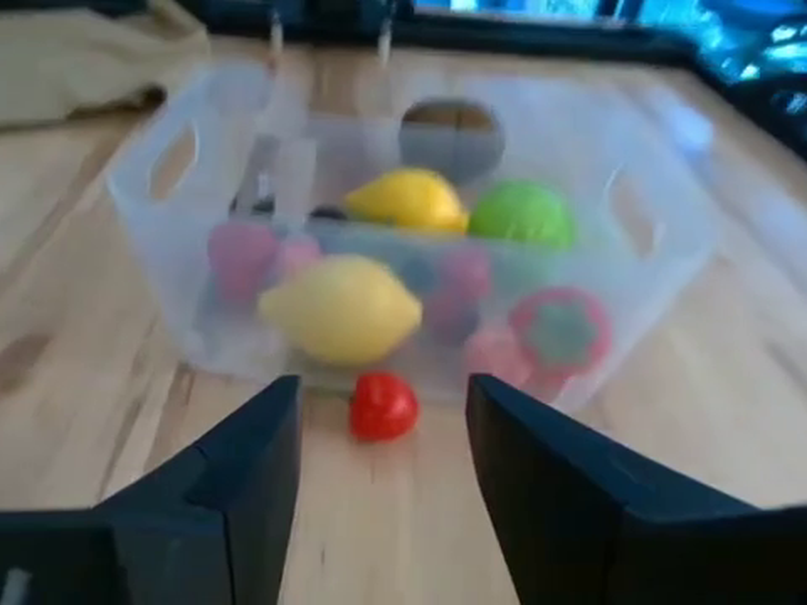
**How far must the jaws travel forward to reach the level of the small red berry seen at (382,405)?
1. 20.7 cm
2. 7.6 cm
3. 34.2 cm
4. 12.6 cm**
2.

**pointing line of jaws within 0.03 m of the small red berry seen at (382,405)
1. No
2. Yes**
1.

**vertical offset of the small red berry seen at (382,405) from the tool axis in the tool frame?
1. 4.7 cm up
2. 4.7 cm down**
2.

